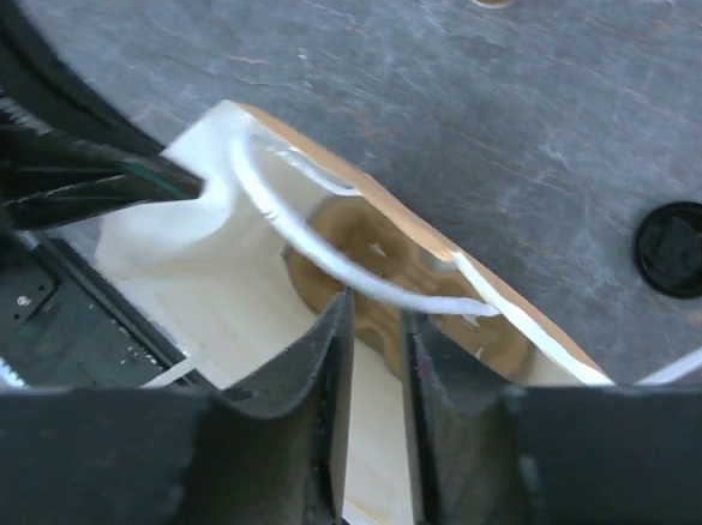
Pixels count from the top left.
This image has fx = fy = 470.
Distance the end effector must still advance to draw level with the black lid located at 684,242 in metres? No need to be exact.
approx. 0.20 meters
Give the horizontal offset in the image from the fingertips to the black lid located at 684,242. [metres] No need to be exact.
right: 0.29 meters
